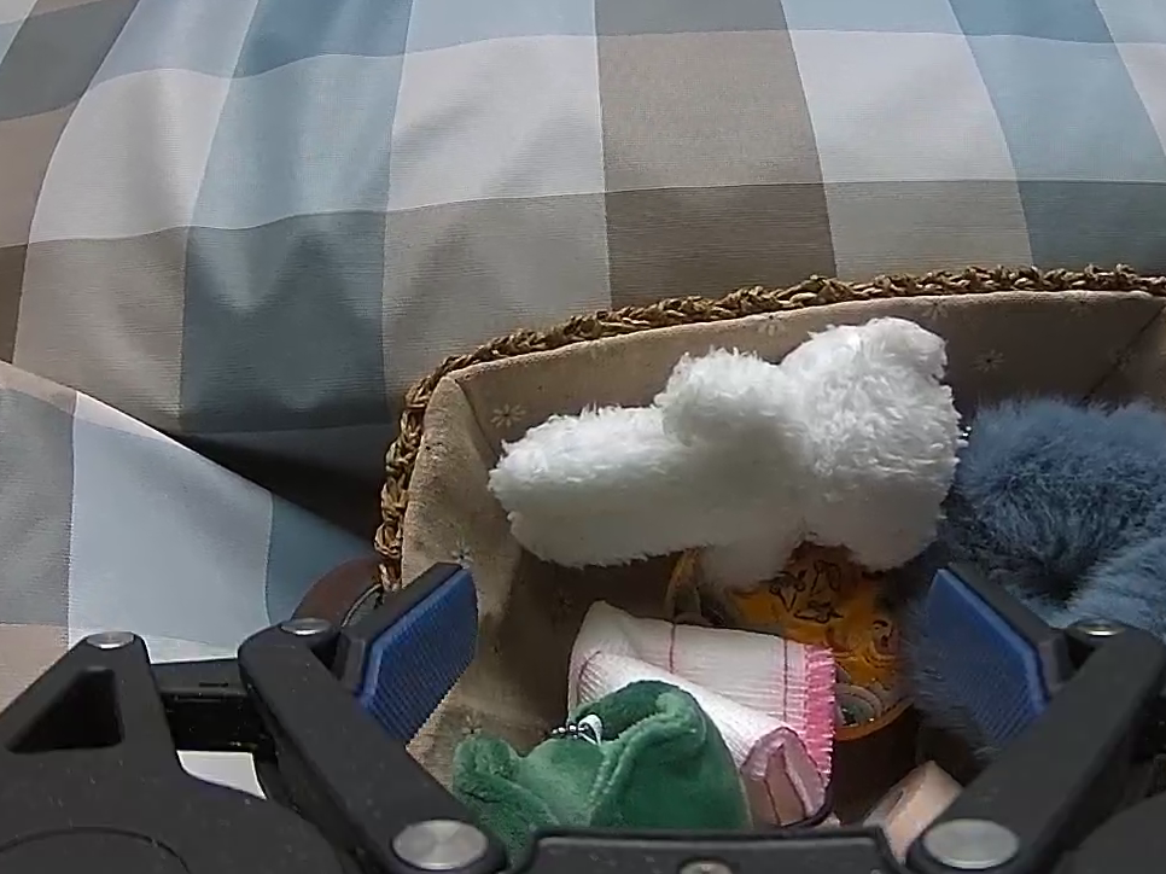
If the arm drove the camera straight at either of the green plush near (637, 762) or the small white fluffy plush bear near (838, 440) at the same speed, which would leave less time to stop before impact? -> the green plush
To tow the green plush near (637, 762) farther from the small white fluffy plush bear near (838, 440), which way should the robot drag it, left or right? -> left
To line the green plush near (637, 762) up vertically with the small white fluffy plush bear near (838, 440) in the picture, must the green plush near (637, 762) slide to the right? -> yes
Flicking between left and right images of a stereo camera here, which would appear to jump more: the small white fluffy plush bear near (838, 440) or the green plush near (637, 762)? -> the green plush
